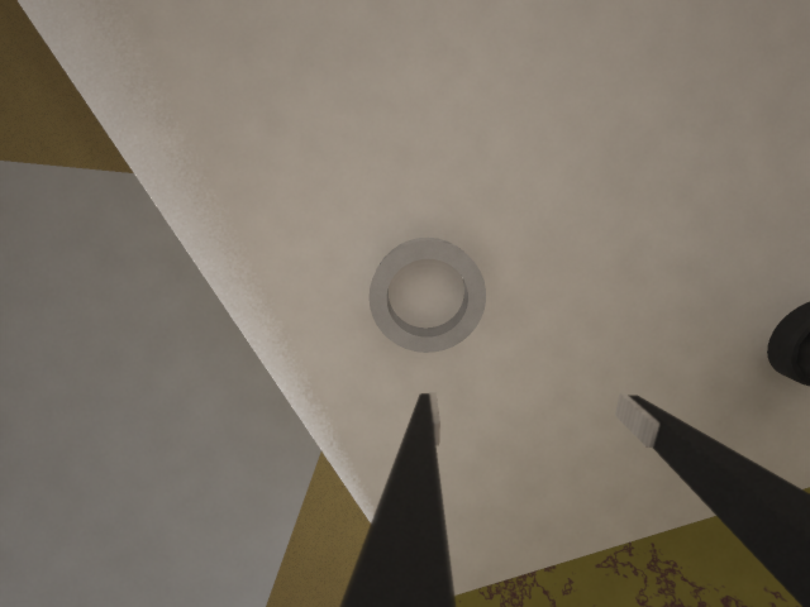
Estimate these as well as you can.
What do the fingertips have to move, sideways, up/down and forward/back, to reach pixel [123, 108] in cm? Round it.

29 centimeters to the left / 14 centimeters up / 22 centimeters forward.

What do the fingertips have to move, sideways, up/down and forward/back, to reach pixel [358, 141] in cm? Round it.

8 centimeters to the left / 12 centimeters up / 22 centimeters forward.

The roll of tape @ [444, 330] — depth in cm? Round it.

32 centimeters.

